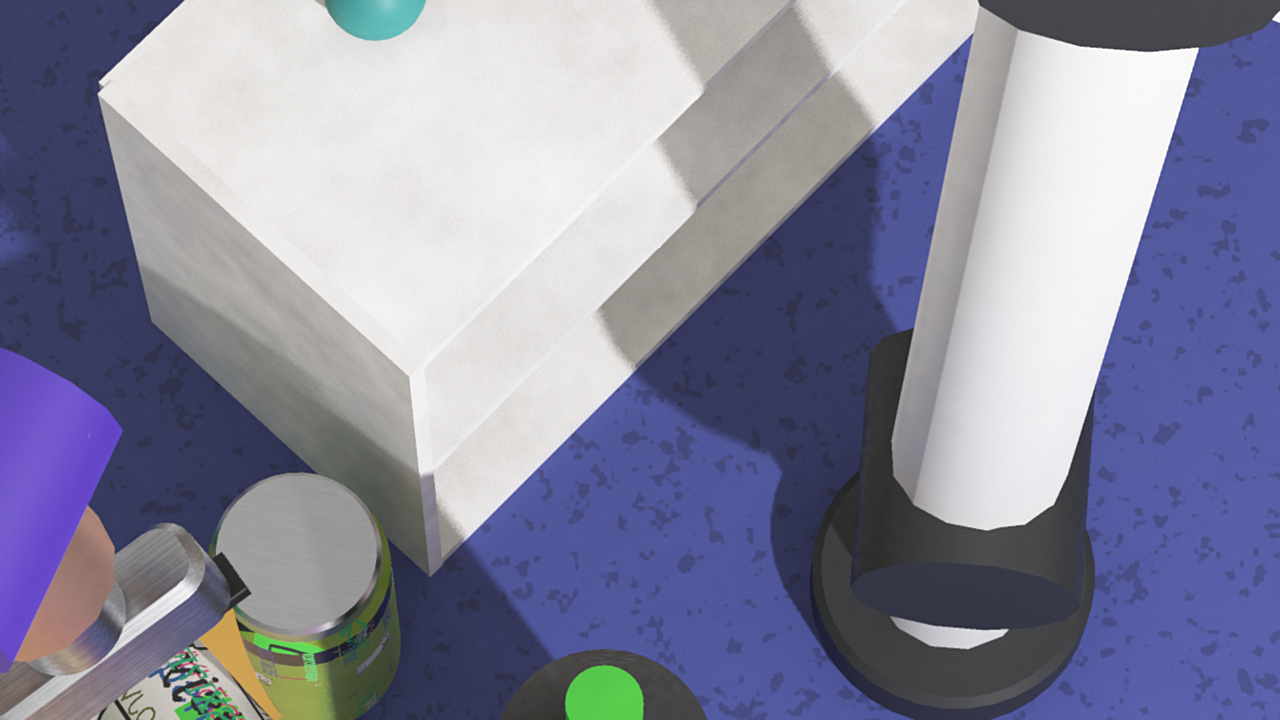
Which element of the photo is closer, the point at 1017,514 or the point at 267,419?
the point at 1017,514

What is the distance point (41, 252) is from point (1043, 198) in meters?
0.747

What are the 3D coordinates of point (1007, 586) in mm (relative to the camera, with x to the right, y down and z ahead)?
(152, 94, 2212)

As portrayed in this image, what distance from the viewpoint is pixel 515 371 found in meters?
2.287

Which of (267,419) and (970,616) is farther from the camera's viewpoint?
(267,419)

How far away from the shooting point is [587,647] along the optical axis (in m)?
2.397

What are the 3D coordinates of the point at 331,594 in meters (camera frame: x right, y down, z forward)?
(-0.130, 0.098, 2.249)

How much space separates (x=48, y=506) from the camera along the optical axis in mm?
1934

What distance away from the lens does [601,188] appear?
2.172 metres

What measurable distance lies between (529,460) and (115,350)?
0.197 meters

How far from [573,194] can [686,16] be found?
0.091 m

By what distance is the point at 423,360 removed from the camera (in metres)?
2.145

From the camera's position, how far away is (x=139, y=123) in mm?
2176

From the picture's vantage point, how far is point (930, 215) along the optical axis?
2.465 metres

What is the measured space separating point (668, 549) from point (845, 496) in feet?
0.285

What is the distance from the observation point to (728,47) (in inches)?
86.21

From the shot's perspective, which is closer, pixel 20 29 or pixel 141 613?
pixel 141 613
